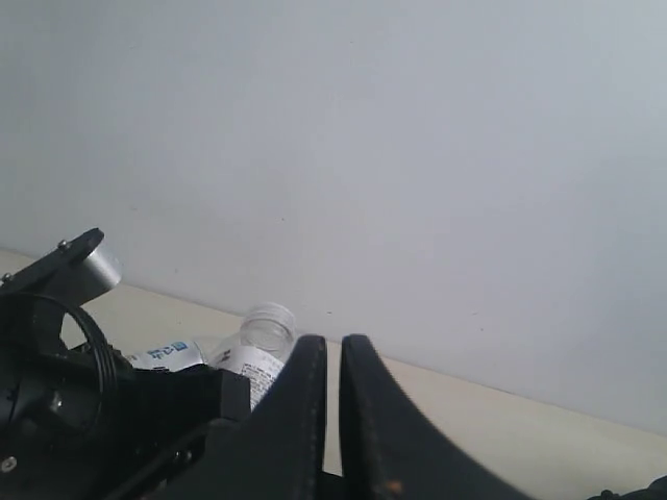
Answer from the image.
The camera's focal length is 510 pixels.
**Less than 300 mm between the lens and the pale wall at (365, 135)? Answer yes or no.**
No

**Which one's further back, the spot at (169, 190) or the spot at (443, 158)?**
The spot at (169, 190)

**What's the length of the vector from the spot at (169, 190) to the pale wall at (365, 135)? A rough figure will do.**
303 mm

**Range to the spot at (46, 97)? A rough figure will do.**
764 mm

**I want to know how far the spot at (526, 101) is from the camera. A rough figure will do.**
615 mm

